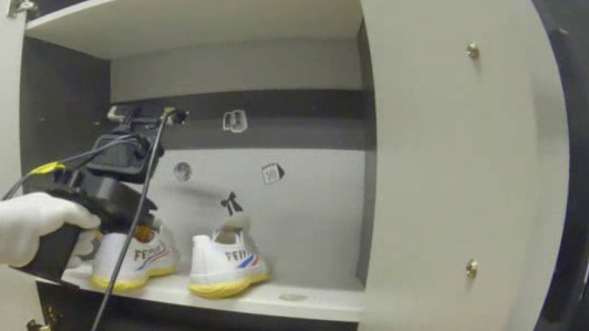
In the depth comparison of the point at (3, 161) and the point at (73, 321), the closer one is the point at (3, 161).
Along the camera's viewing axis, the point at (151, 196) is 65.4 centimeters out.
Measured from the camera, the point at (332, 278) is 58.9 centimeters away.
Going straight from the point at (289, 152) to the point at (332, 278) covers 26.1 centimeters.
